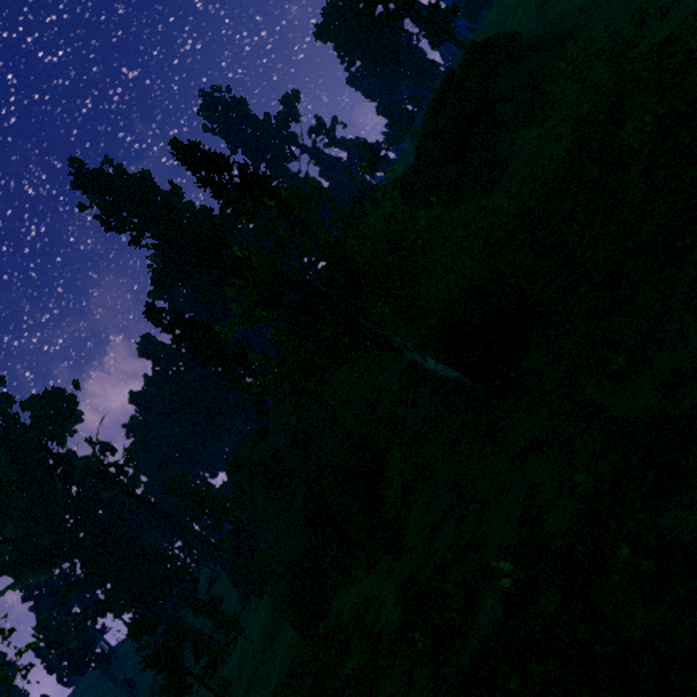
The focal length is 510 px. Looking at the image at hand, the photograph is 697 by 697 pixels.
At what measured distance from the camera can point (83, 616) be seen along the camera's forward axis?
71.4 metres

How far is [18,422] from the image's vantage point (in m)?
70.8

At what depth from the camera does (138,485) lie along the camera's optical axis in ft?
228

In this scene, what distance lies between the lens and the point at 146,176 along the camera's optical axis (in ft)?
216

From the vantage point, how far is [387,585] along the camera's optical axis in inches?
786

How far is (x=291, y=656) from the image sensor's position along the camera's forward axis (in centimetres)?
3292

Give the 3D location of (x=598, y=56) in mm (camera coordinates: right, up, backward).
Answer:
(11771, 13927, -25615)

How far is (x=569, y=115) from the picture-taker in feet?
83.1

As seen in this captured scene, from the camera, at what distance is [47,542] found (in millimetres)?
74832

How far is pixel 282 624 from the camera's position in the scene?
4246 cm
